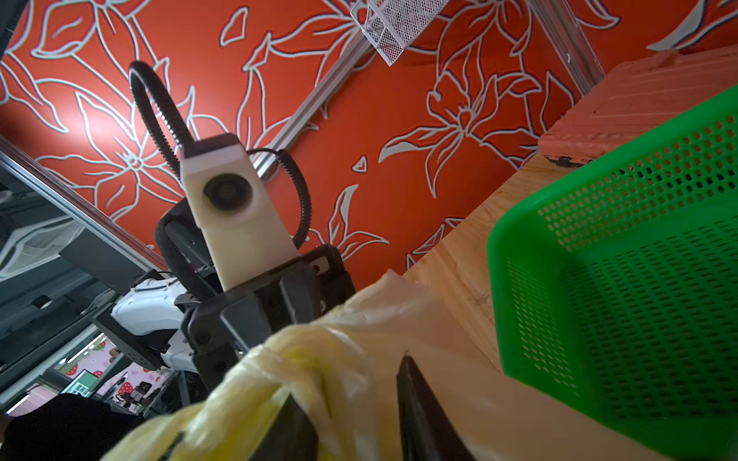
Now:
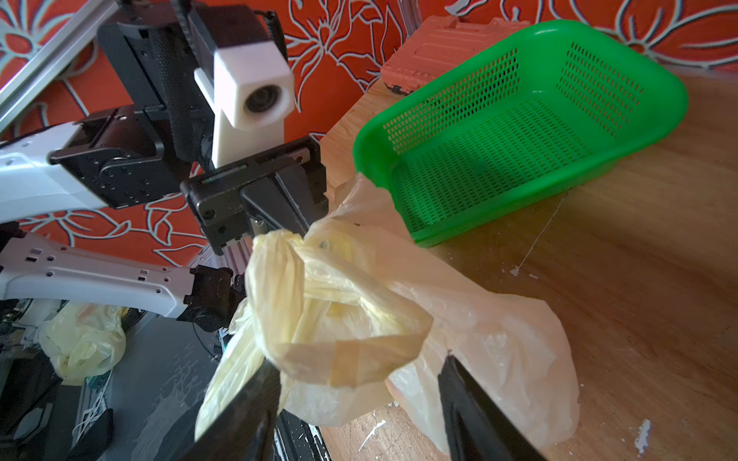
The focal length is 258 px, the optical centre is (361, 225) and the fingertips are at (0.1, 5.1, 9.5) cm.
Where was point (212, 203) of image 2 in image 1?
[201, 326]
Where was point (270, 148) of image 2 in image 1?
[290, 259]
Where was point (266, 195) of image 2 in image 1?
[247, 316]
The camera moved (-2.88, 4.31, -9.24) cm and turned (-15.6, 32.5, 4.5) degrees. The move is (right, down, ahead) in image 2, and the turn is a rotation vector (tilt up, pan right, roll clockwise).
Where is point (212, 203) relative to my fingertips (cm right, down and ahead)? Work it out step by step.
In image 1: (201, 326)
Lens distortion: small
Corrected for the turn = (201, 326) rotated by (15.6, -32.5, -4.5) degrees = (-100, 327)
Shift in x = -100 - 212 = -312 px
Pixels from centre = -100 - 361 = -461 px
Depth = (focal length * move right - pixels from centre * move ahead) / shift = (258 * (-2.88) - (-461) * (-9.24)) / (-312) = (-743.04 - 4259.64) / (-312) = -5002.68 / (-312) = 16.0 cm
Right of the camera: about -9.2 cm
Down from the camera: about -1.2 cm
From the fingertips = (right, down, depth) - fingertips = (-9.2, -1.2, 16.0) - (0.1, 5.1, 9.5) = (-9.3, -6.3, 6.5) cm
Between the fingers? no
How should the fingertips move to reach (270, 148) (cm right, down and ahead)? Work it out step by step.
In image 1: (290, 259)
Lens distortion: small
Corrected for the turn = (290, 259) rotated by (15.6, -32.5, -4.5) degrees = (77, 201)
Shift in x = 77 - 270 = -193 px
Pixels from centre = 77 - 361 = -284 px
Depth = (focal length * move right - pixels from centre * move ahead) / shift = (258 * (-2.88) - (-284) * (-9.24)) / (-193) = (-743.04 - 2624.16) / (-193) = -3367.2 / (-193) = 17.4 cm
Right of the camera: about -6.1 cm
Down from the camera: about -4.8 cm
From the fingertips = (right, down, depth) - fingertips = (-6.1, -4.8, 17.4) - (0.1, 5.1, 9.5) = (-6.2, -9.9, 7.9) cm
Between the fingers? no
